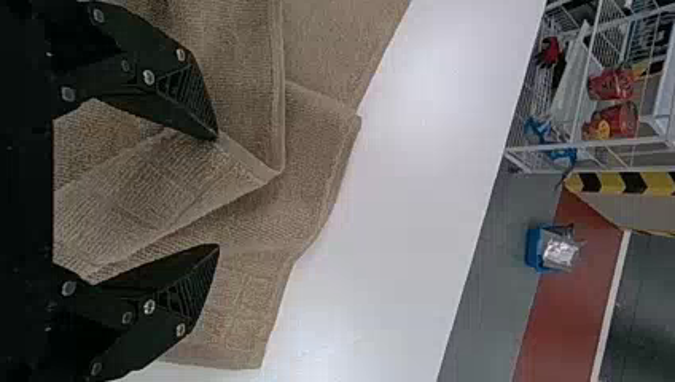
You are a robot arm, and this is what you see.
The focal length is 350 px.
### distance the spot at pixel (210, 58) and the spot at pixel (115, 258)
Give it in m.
0.137 meters.

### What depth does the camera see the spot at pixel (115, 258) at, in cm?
20.4 centimeters.

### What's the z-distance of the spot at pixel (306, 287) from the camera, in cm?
27.9 centimeters.

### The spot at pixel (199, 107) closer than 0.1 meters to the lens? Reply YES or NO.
NO.

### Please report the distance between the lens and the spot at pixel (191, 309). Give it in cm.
15.8 centimeters.

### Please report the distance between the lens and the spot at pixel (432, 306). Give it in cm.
35.0 centimeters.

